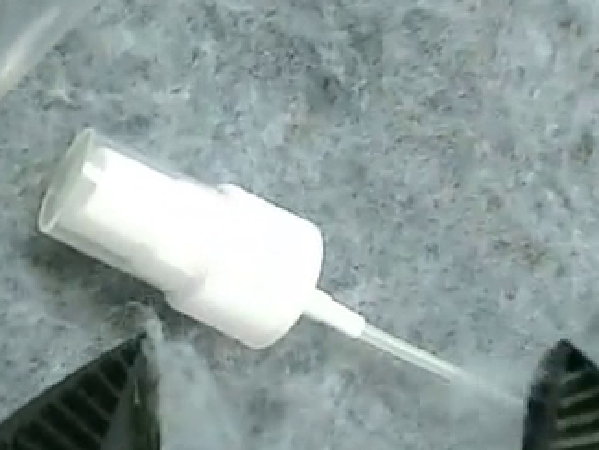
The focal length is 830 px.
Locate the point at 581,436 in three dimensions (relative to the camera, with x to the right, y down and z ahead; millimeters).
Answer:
(34, 25, 106)

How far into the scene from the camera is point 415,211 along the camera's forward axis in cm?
16.5

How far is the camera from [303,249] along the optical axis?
0.440 ft

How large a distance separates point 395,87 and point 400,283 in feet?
0.123

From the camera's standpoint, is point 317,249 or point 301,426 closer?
point 317,249

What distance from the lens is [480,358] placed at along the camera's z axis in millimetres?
179

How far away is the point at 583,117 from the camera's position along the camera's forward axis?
182mm

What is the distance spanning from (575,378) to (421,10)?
0.075 metres

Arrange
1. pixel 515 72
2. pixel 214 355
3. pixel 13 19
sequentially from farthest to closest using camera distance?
pixel 515 72 → pixel 214 355 → pixel 13 19

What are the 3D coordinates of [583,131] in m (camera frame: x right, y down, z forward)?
(0.058, -0.019, 0.182)

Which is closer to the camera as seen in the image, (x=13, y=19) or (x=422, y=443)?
(x=13, y=19)

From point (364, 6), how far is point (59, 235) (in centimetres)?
6.9

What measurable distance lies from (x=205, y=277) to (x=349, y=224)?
0.040 meters

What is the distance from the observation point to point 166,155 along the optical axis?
5.49 inches

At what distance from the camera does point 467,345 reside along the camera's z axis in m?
0.176

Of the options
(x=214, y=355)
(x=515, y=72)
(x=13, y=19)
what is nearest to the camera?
(x=13, y=19)

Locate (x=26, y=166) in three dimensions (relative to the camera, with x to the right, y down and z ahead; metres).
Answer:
(-0.043, -0.009, 0.128)

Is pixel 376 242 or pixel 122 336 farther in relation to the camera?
pixel 376 242

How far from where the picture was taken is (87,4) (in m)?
0.129

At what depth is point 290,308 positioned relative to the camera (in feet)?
0.437

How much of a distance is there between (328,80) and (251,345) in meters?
0.050

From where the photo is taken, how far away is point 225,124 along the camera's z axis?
14.4 centimetres

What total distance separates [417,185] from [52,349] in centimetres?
7.6
